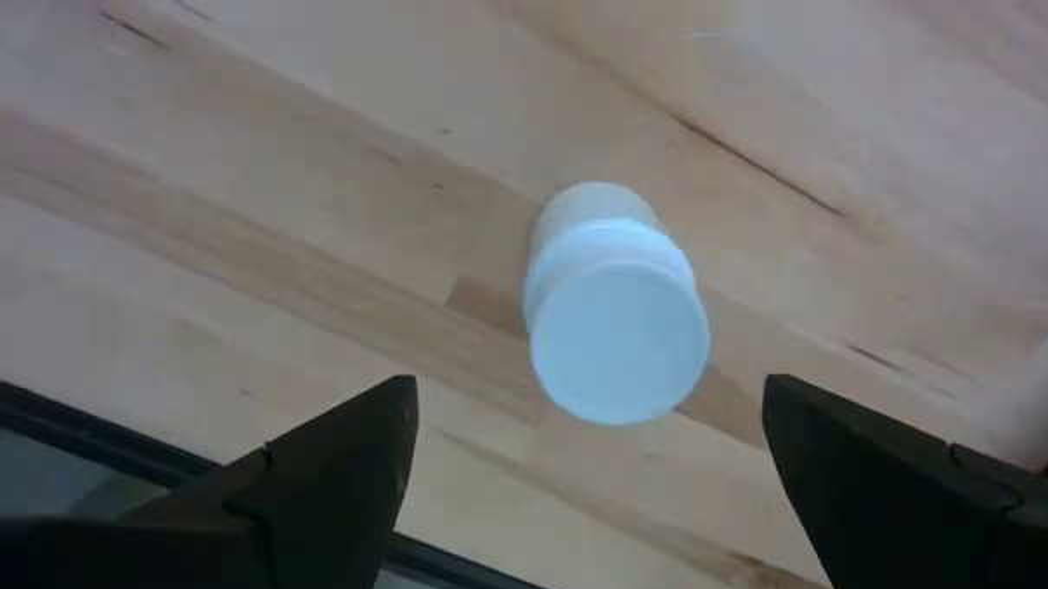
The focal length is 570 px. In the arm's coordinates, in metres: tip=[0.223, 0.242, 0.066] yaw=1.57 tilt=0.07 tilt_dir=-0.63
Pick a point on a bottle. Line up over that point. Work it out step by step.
Bottle: at (610, 312)
Where the gripper would land: (605, 396)
Offset right in the image ≈ 0.000 m
Offset up in the image ≈ 0.018 m
Image right, in the arm's axes = (cos(yaw), sin(yaw)) = (cos(1.57), sin(1.57)) = (0.001, 1.000)
Image up, in the arm's axes = (-sin(yaw), cos(yaw)) = (-1.000, 0.001)
Move = offset right × image right + offset up × image up = 0.000 × (0.001, 1.000) + 0.018 × (-1.000, 0.001) = (-0.018, 0.000) m
New position = tip + move = (0.223, 0.242) + (-0.018, 0.000) = (0.205, 0.242) m
Distance to move = √((-0.018)² + 0.000²) = 0.018 m
Already lined up (within 0.02 m)? 0.018 < 0.02, so yes
